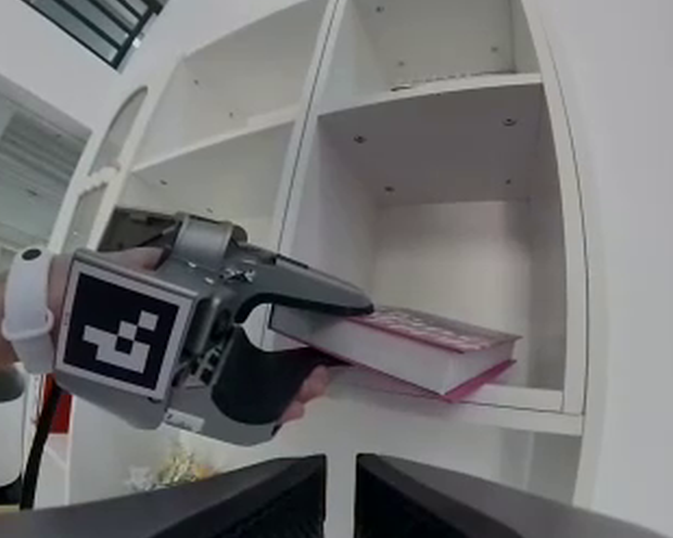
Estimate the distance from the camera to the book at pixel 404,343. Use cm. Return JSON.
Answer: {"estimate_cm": 18.5}
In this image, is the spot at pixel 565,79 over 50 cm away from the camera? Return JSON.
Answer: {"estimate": false}
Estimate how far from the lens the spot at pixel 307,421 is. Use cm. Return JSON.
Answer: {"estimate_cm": 52.0}
